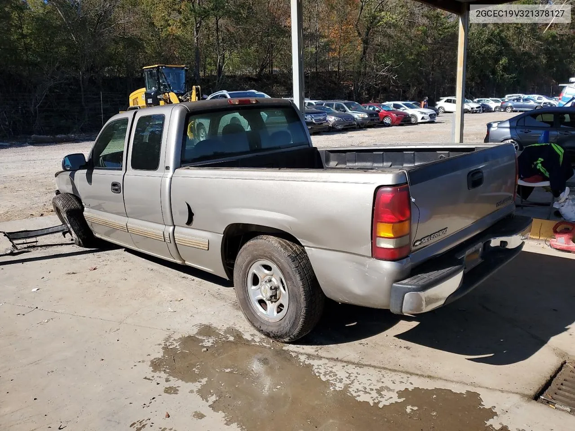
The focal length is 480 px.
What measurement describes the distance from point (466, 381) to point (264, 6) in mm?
44054

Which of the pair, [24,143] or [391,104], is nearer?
[24,143]

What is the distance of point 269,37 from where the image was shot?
43.4m

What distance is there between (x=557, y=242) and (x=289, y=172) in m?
4.04

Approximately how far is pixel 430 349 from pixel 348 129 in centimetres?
2538

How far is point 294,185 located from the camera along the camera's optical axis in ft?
10.8

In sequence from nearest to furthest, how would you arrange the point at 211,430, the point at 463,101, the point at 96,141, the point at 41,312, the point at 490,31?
1. the point at 211,430
2. the point at 41,312
3. the point at 96,141
4. the point at 463,101
5. the point at 490,31

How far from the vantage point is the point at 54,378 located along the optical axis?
3420 millimetres

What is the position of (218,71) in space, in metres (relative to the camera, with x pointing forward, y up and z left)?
(41.06, 12.44, 5.94)

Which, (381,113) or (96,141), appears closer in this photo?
(96,141)

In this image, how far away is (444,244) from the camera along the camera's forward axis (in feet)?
10.8

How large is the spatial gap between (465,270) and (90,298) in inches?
141

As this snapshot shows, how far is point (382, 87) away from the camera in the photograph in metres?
52.0

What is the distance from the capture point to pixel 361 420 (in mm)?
2828

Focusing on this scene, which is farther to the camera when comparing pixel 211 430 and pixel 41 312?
pixel 41 312

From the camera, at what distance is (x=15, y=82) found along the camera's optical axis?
30.1 metres

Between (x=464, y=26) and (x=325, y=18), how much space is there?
43.7 m

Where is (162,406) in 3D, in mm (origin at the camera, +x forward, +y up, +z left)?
(3068, -1227, 802)

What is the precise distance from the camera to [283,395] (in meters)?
3.12

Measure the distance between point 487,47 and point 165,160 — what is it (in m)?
61.5

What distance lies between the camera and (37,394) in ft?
10.6

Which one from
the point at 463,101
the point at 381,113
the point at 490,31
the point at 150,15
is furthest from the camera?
the point at 490,31

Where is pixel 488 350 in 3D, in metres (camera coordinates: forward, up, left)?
(3.57, -1.01, -1.50)
